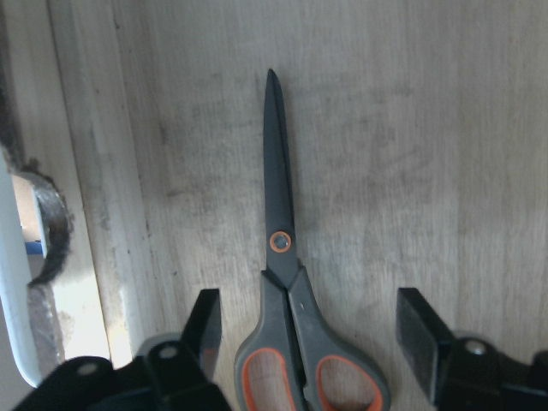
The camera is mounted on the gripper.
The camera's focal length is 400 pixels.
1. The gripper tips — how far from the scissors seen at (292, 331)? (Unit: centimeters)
Close to 4.7 centimeters.
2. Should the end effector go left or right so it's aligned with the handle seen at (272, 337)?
I'd say left.
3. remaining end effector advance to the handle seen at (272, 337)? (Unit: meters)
Approx. 0.033 meters.
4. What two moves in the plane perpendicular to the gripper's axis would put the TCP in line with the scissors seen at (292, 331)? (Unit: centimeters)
The gripper should go 0.6 centimeters left and 3.2 centimeters down.
